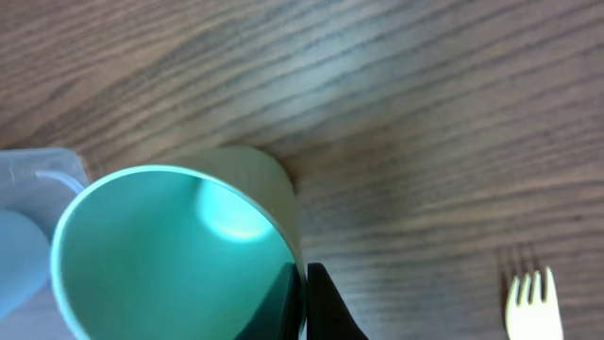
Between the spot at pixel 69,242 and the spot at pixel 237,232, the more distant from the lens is the spot at pixel 237,232.
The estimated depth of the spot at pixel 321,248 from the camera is seven inches.
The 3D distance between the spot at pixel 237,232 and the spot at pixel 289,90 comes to three inches.
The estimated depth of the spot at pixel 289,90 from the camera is six inches.
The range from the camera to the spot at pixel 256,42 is six inches.
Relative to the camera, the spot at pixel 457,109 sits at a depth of six inches.
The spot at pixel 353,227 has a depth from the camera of seven inches.
